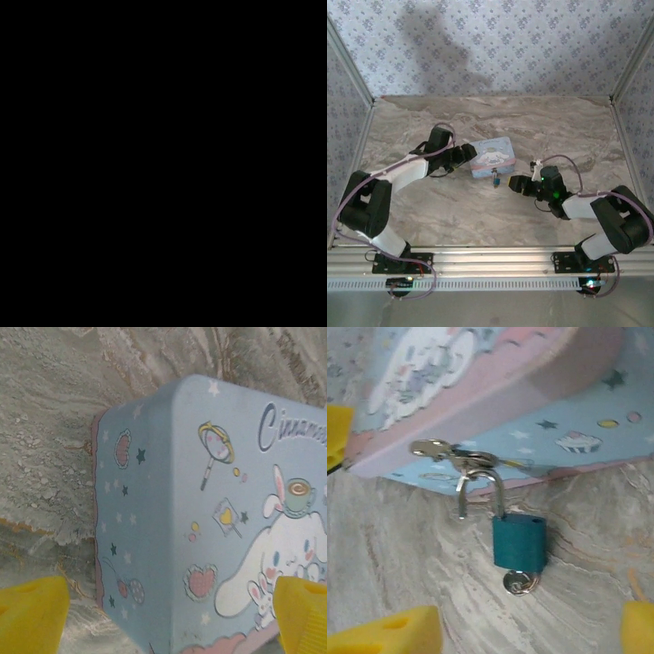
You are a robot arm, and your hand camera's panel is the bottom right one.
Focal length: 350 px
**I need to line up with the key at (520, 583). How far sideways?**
Left by 0.004 m.

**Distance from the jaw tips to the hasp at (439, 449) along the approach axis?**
Around 0.066 m.

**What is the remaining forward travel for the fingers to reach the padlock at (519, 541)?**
Around 0.060 m.

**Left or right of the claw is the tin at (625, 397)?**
Right.

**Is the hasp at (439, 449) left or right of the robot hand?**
Left.

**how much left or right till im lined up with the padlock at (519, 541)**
Left by 0.004 m.

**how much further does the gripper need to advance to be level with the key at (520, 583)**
Around 0.064 m.

